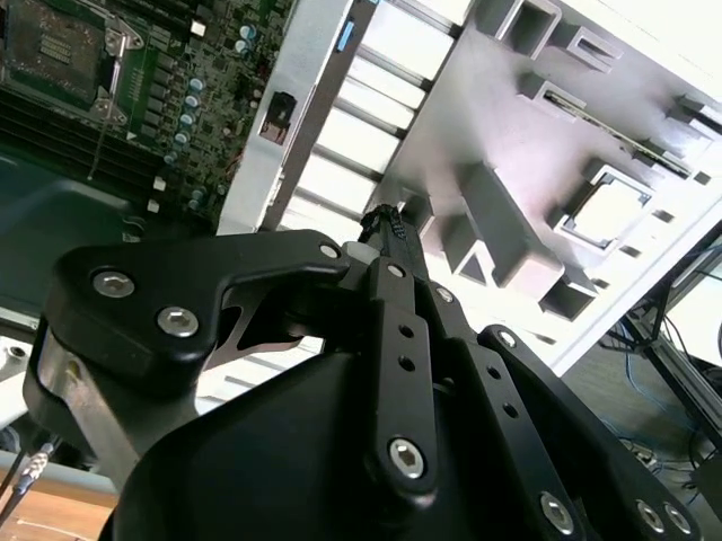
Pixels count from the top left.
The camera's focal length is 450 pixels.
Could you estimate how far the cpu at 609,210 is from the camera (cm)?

35.9

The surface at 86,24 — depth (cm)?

28.5

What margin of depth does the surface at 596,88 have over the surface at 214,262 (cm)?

23.0

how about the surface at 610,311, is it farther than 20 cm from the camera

Yes

